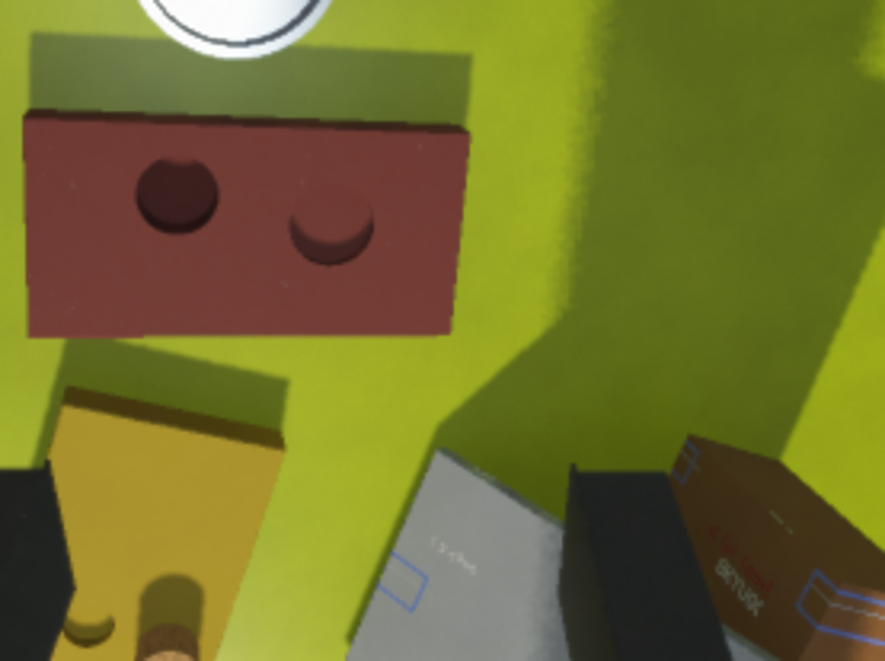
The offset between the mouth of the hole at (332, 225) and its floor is 4 mm.
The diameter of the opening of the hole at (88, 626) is 15 mm.
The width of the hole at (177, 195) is 22 mm.
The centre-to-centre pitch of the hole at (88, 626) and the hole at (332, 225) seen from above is 141 mm.
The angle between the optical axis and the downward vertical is 27 deg.
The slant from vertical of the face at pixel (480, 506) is 44 deg.
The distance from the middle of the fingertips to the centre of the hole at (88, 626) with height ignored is 138 mm.
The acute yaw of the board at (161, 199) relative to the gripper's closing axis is 5 deg.
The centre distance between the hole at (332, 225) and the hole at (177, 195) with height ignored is 42 mm.
